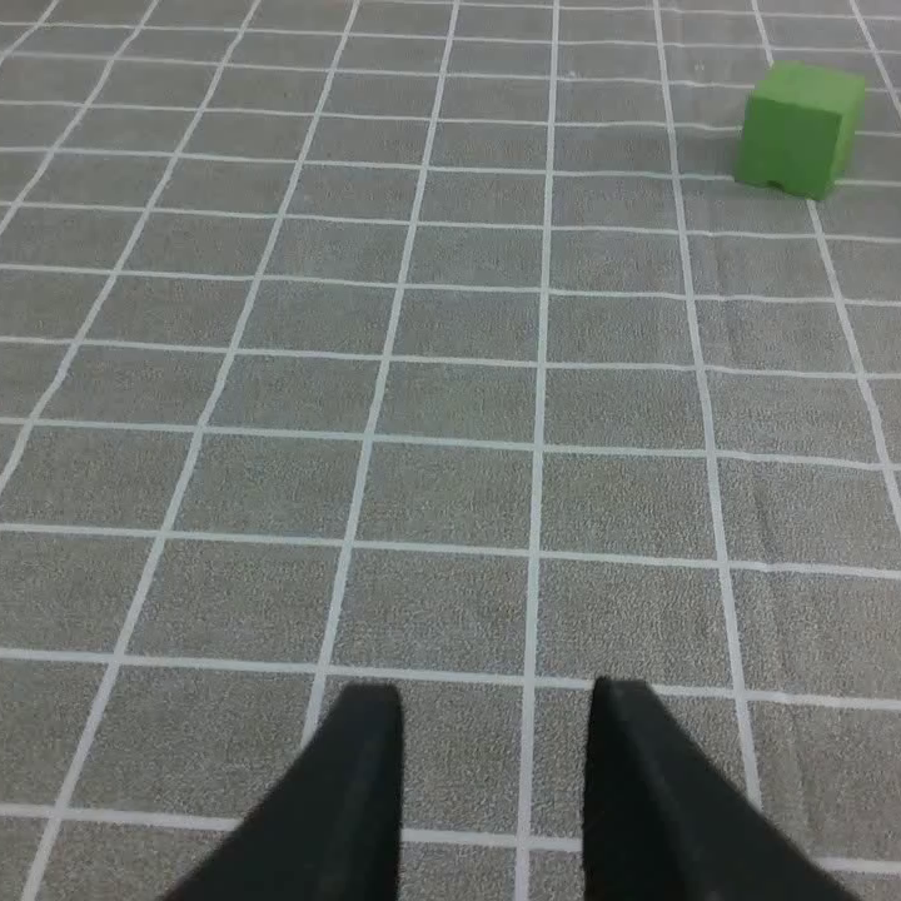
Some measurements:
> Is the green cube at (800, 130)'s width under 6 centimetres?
Yes.
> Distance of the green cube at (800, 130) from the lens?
41.8 centimetres.
